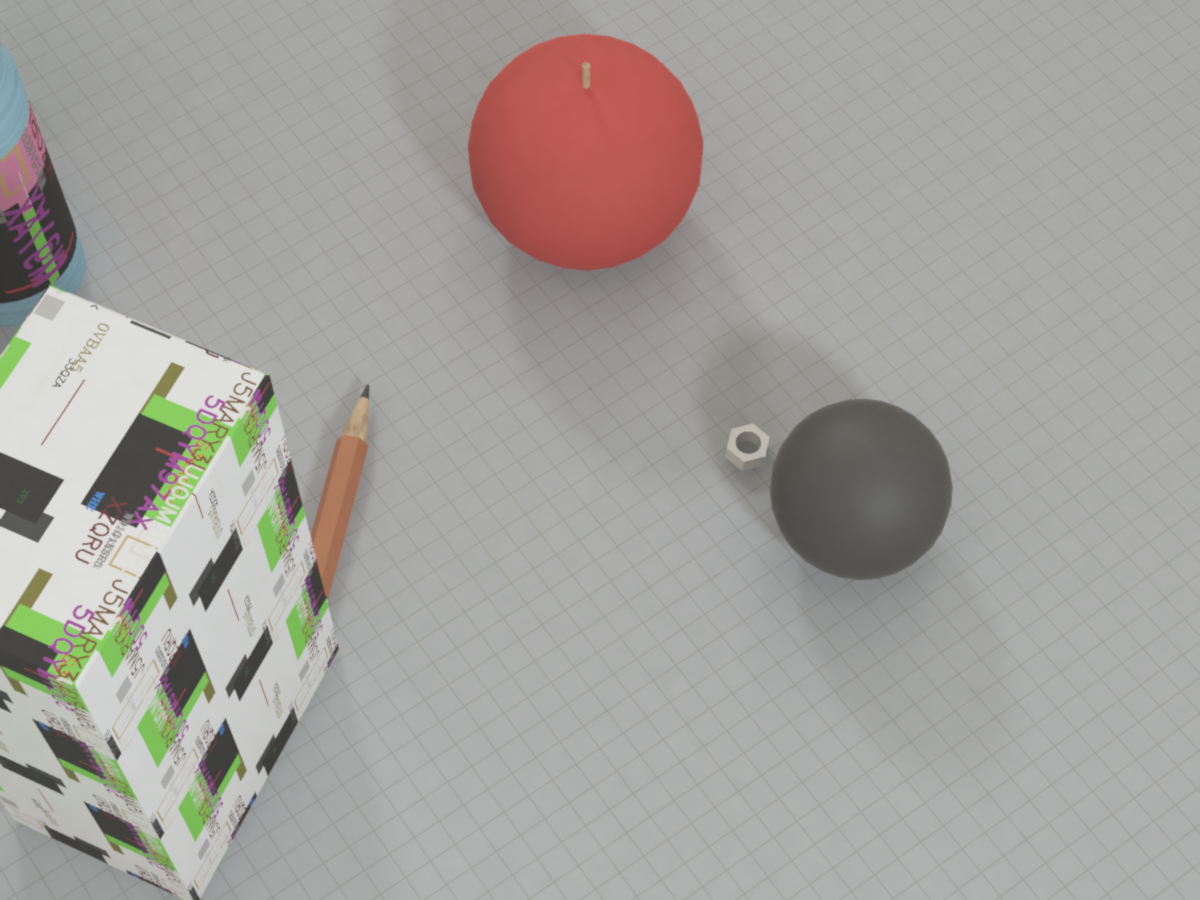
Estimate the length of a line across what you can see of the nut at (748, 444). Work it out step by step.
Actual size ≈ 1.6 cm
Edges: (742, 469), (753, 424)
Apparent size = sqrt((753 - 742)^2 + (469 - 424)^2) = 46 px
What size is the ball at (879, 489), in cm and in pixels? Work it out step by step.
Actual size ≈ 5.6 cm
Edges: (770, 489), (952, 489)
Apparent size = 952 - 770 = 182 px
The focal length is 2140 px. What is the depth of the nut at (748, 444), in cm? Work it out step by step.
Depth = focal length * actual size / apparent size = 2140 * 1.6 / 46 = 74.4 cm
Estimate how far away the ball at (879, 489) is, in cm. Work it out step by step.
Depth = focal length * actual size / apparent size = 2140 * 5.6 / 182 = 65.8 cm
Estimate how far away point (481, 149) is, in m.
0.701
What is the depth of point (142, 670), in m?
0.519
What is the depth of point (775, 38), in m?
0.791
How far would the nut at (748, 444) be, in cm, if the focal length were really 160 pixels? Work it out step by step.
Depth = focal length * actual size / apparent size = 160 * 1.6 / 46 = 5.6 cm
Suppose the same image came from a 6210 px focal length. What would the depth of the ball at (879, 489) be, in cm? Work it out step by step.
Depth = focal length * actual size / apparent size = 6210 * 5.6 / 182 = 191.1 cm
